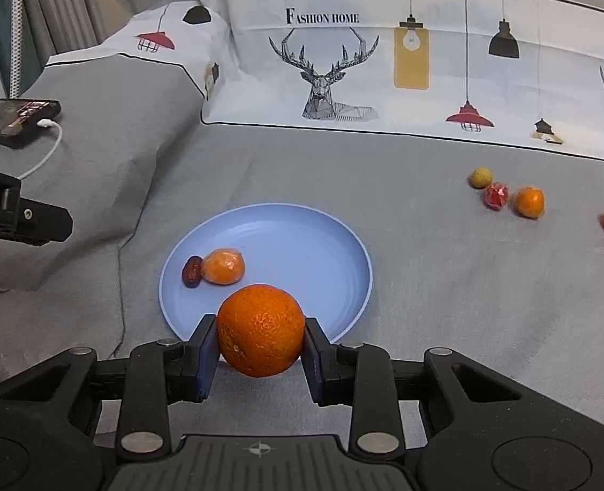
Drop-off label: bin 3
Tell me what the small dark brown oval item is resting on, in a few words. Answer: On the blue plate.
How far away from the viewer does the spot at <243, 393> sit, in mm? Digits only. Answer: 307
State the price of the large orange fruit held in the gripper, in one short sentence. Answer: I can't tell its price from the photo.
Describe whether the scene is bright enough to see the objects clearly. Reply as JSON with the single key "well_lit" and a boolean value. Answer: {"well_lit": true}
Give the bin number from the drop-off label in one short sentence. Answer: The drop-off label says bin 3.
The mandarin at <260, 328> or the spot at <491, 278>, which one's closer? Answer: mandarin at <260, 328>
